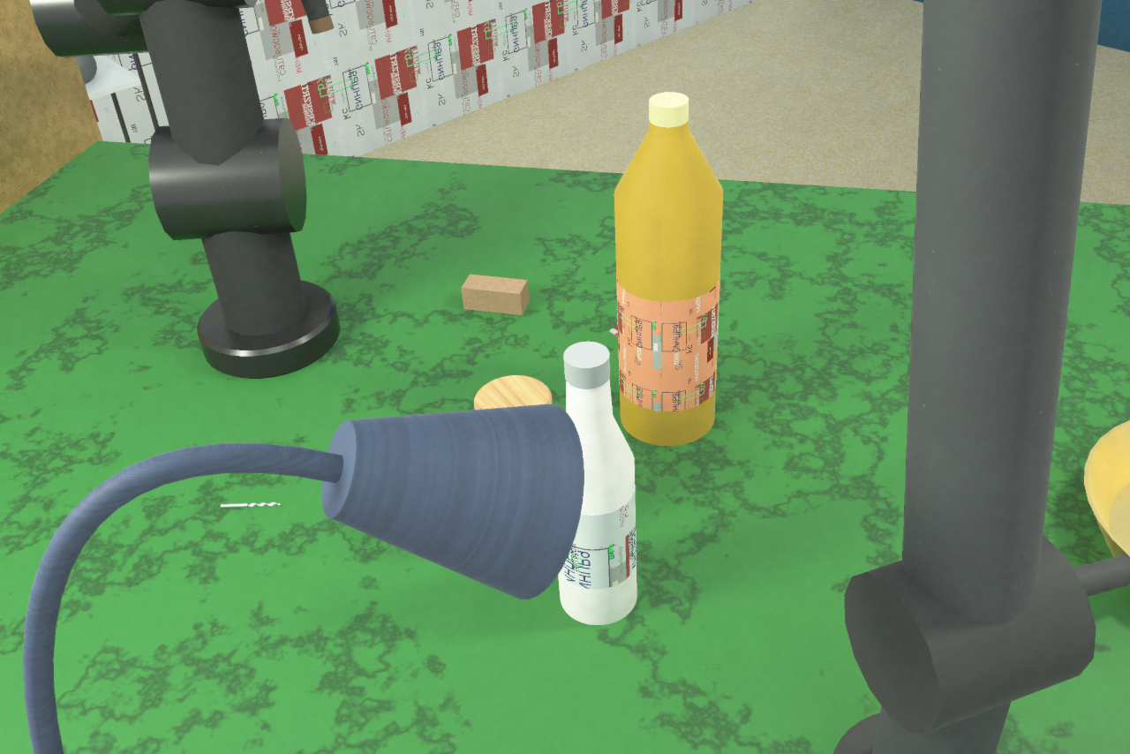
* **camera-nearest of point (1088,333) and the bottle at (668,281):** The bottle at (668,281).
* **depth reading for the box at (495,294):** 116.5 centimeters.
* **foreground pick, point (226,125) vs point (726,318):** Point (226,125).
* **point (508,86) depth (from camera):** 368.6 centimeters.
* **Euclidean distance point (226,125) to the box at (495,294):** 32.6 centimeters.
* **Euclidean point (442,532)–the bottle at (668,281):** 48.8 centimeters.
